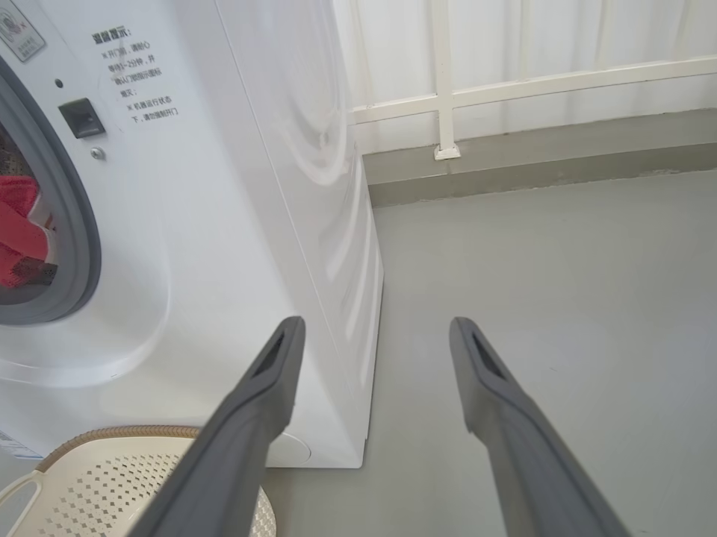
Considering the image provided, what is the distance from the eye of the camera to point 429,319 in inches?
26.54

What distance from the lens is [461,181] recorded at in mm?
987

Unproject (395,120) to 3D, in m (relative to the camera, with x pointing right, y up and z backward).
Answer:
(0.110, 0.441, -1.091)

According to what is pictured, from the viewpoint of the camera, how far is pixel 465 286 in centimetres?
72.2

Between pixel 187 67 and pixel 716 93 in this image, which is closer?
pixel 187 67

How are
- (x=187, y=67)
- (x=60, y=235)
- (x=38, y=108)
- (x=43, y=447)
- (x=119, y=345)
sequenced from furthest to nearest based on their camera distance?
(x=43, y=447), (x=119, y=345), (x=60, y=235), (x=38, y=108), (x=187, y=67)

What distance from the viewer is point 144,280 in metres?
0.315

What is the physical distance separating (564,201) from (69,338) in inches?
38.36

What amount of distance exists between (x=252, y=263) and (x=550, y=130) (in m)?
1.115

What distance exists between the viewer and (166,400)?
0.404m

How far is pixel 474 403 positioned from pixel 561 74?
44.81 inches

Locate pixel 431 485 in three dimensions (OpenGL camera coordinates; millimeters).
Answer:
(90, -268, -451)

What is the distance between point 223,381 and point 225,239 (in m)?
0.178

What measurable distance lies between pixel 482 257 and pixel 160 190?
671 millimetres

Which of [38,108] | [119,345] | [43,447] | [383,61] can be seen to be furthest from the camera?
[383,61]

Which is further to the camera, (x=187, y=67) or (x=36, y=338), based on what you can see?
(x=36, y=338)

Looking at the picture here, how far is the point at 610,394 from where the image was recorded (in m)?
0.489

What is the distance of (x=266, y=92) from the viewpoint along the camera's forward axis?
0.274 metres

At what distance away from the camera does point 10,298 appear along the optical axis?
1.176 ft

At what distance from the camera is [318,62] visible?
411mm

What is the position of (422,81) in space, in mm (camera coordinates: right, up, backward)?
(175, 512, -999)

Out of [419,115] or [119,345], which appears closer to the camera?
[119,345]

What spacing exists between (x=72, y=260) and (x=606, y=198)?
3.291 feet
